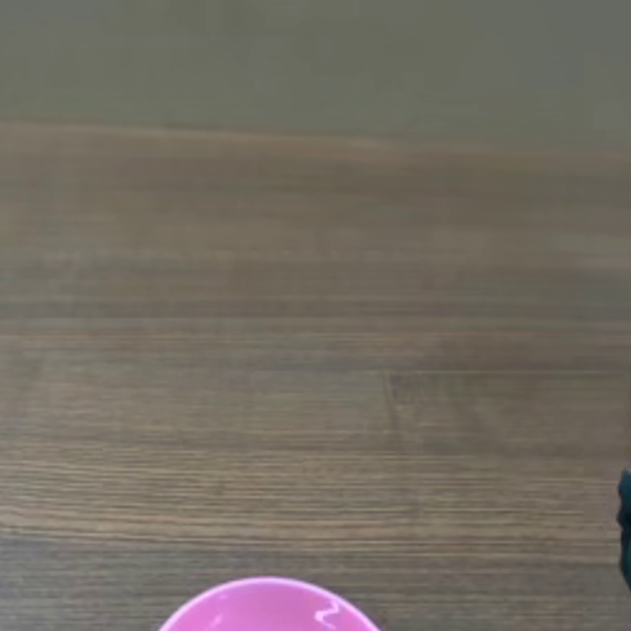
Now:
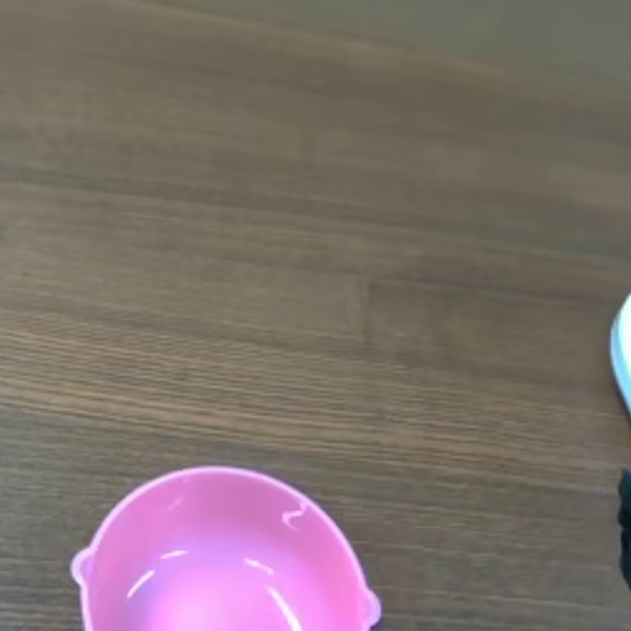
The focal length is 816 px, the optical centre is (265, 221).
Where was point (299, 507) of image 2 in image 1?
[332, 606]
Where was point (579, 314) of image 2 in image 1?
[602, 382]
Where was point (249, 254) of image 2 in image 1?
[273, 361]
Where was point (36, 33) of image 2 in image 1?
[56, 172]
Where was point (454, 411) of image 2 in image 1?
[487, 496]
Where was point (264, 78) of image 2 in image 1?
[273, 187]
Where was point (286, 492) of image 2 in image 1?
[323, 595]
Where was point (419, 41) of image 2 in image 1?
[419, 131]
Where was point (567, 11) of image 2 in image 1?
[556, 85]
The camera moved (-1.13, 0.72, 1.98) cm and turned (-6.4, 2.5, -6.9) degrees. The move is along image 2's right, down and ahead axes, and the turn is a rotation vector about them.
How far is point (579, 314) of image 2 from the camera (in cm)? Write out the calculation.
Same point in image 1: (602, 382)
Lens distortion: small
Corrected for the turn = (602, 382) rotated by (6.4, -2.5, 6.9) degrees = (540, 323)
Parallax in x = 540 - 579 = -39 px
Pixels from centre = 540 - 265 = 275 px
Depth = (focal length * move right - pixels from centre * move ahead) / parallax = (816 * (-1.13) - 275 * 1.98) / (-39) = (-922.08 - 544.5) / (-39) = -1466.58 / (-39) = 37.6 cm
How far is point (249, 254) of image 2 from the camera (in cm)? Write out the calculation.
Same point in image 1: (273, 361)
Lens distortion: small
Corrected for the turn = (273, 361) rotated by (6.4, -2.5, 6.9) degrees = (226, 267)
Parallax in x = 226 - 249 = -23 px
Pixels from centre = 226 - 265 = -39 px
Depth = (focal length * move right - pixels from centre * move ahead) / parallax = (816 * (-1.13) - (-39) * 1.98) / (-23) = (-922.08 - (-77.22)) / (-23) = -844.86 / (-23) = 36.7 cm
